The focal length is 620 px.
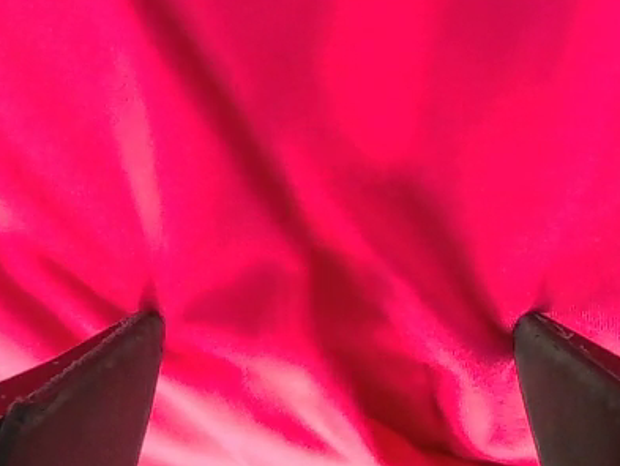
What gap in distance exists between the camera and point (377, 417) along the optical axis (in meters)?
0.162

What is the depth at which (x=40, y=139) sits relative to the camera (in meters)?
0.124

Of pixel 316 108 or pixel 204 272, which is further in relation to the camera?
pixel 204 272

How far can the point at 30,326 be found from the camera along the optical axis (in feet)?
0.501

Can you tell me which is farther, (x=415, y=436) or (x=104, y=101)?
(x=415, y=436)

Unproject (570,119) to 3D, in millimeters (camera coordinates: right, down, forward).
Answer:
(47, -21, 110)

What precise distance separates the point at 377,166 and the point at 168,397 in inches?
3.51

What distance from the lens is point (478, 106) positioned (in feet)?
0.362

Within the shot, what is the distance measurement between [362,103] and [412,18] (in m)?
0.018

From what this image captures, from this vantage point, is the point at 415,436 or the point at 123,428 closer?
the point at 123,428

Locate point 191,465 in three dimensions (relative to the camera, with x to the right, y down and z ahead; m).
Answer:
(-0.037, 0.072, 0.192)

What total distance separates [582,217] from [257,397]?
0.298ft

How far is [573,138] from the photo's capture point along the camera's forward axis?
0.112 m

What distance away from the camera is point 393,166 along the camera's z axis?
0.120 meters

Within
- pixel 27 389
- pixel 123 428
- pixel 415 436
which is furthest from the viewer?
pixel 415 436

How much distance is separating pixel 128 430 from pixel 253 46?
0.266ft

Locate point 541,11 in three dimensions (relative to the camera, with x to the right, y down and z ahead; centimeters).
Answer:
(3.8, -3.6, 9.9)

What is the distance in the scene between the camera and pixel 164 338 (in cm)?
15.4

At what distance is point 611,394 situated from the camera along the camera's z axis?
0.095 m

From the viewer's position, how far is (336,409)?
0.158 meters

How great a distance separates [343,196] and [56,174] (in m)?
0.059

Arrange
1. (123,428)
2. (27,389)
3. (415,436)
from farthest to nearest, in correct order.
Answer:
1. (415,436)
2. (123,428)
3. (27,389)
